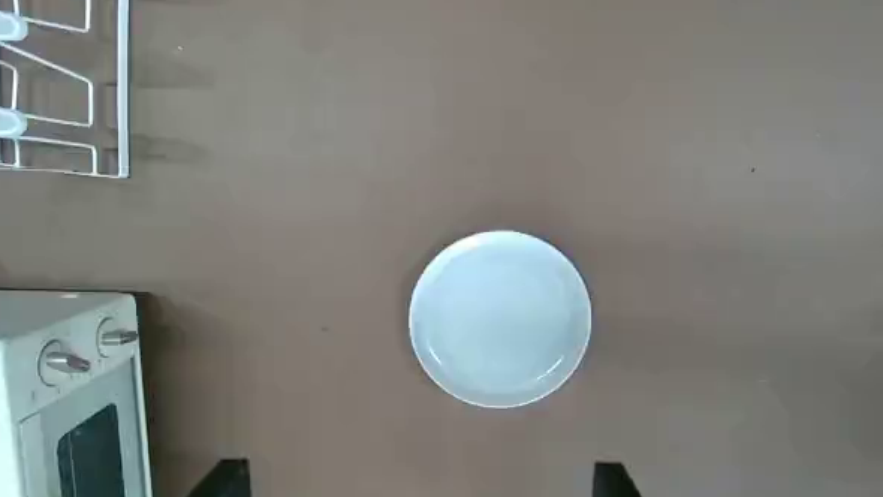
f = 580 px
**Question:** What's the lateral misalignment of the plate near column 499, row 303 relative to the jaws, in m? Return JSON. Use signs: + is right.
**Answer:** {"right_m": 0.045}

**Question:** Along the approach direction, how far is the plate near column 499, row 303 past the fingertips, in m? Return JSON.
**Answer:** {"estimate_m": 0.440}

